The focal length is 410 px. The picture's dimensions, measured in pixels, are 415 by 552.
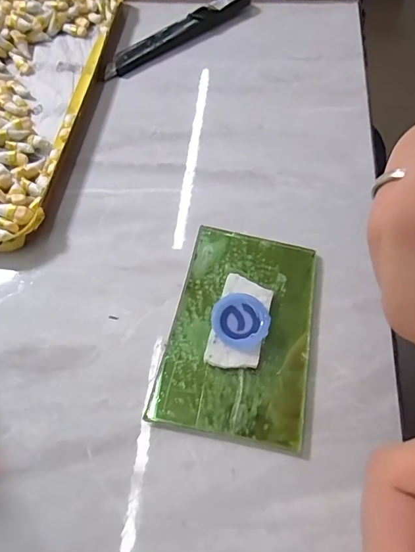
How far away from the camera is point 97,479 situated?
0.580ft

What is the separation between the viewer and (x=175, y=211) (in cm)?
24.1

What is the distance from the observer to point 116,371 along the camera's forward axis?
19.9 centimetres

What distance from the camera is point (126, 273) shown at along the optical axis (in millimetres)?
222

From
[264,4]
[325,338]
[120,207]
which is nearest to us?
[325,338]

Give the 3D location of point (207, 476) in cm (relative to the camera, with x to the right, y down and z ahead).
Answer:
(0.0, 8.6, 17.7)

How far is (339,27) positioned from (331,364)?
263 mm

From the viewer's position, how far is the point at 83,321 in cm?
21.1

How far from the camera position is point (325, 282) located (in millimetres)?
218

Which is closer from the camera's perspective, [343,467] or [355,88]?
[343,467]

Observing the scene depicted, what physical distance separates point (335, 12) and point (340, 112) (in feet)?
0.372

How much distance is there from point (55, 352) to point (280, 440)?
0.375 ft

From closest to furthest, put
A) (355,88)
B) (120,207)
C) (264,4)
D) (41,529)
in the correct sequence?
(41,529)
(120,207)
(355,88)
(264,4)

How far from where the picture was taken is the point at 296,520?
0.169 meters

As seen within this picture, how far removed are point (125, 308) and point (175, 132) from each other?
125 mm

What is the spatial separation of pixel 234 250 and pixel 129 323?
0.220ft

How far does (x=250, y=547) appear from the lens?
6.45 inches

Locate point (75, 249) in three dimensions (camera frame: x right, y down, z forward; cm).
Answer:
(-7.3, -1.5, 23.0)

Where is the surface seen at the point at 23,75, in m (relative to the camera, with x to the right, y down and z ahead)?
(-0.131, -0.142, 0.293)

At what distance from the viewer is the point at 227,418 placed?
0.605 feet

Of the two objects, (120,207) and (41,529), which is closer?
(41,529)

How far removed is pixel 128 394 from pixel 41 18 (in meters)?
0.281

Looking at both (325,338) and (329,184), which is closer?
(325,338)
